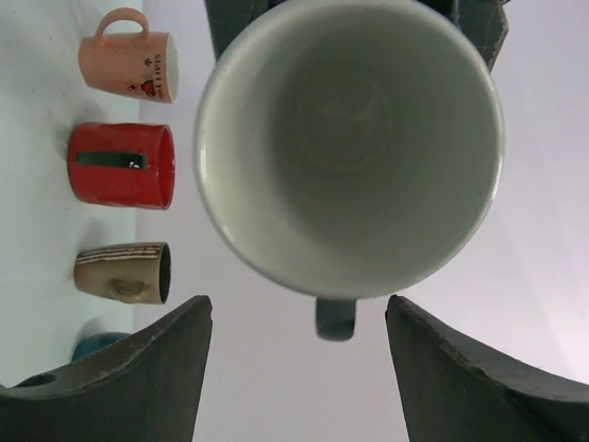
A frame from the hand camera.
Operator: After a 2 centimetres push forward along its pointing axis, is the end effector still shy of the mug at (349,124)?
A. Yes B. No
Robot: A.
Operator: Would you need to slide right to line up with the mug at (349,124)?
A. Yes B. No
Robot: A.
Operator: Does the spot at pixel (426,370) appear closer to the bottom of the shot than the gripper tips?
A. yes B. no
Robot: A.
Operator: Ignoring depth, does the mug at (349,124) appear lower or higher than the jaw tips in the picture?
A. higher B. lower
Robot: A.
